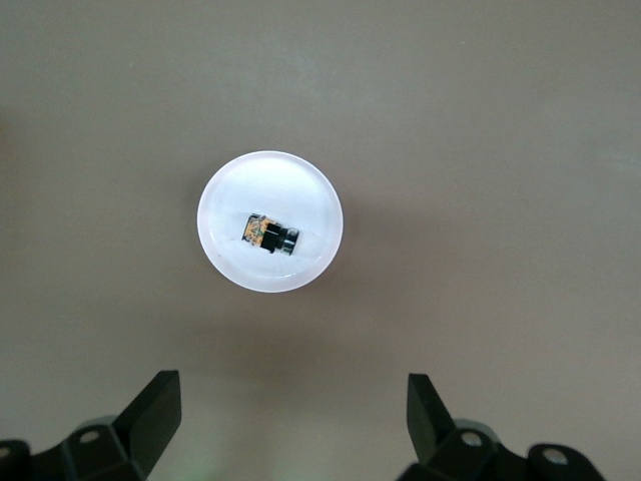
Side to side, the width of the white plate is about 184 mm.
